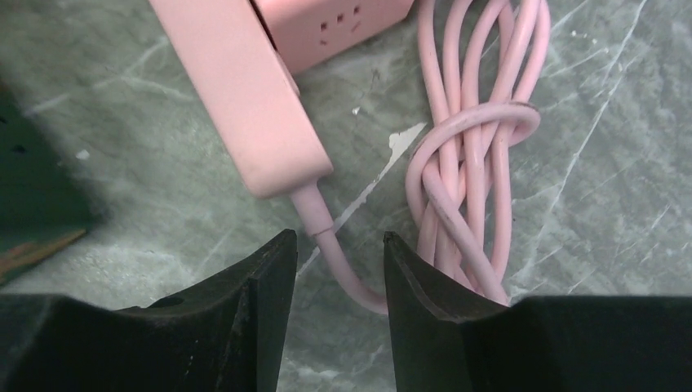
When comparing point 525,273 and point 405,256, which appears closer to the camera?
point 405,256

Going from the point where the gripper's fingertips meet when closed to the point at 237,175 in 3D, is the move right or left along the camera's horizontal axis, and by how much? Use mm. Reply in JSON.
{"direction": "left", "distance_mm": 45}

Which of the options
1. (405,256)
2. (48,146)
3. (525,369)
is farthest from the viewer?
(48,146)

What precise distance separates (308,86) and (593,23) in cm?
15.8

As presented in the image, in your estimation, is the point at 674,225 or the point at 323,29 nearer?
the point at 323,29

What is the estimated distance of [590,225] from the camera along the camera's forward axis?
0.190 metres

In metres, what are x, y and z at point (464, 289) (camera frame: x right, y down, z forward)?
(0.027, 0.023, 0.085)

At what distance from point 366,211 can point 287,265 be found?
56 mm

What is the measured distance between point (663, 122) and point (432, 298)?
0.208 meters

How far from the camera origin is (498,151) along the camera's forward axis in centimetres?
15.6

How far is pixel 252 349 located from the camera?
7.9cm

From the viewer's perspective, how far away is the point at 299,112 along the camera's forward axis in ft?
0.344

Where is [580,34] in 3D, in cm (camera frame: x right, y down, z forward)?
(12.2, -8.5, 18.7)

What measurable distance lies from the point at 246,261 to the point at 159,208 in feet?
0.220

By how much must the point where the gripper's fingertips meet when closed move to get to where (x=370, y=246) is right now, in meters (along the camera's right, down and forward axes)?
(0.014, 0.006, 0.018)

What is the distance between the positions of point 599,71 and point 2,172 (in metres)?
0.267

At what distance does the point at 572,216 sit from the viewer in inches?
7.39

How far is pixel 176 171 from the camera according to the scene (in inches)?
5.92

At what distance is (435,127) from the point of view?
5.83 inches

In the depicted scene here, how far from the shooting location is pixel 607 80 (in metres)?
0.190

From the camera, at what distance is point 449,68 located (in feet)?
0.534

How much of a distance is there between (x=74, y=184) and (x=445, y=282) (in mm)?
149

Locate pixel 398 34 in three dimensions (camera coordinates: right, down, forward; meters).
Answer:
(0.022, -0.076, 0.168)

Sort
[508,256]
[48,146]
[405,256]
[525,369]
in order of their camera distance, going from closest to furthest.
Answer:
1. [525,369]
2. [405,256]
3. [48,146]
4. [508,256]

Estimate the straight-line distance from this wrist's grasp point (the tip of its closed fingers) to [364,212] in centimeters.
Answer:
2.3

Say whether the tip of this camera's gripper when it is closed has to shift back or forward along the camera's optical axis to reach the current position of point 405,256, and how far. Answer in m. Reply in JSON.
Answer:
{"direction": "back", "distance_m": 0.039}

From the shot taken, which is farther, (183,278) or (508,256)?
(508,256)
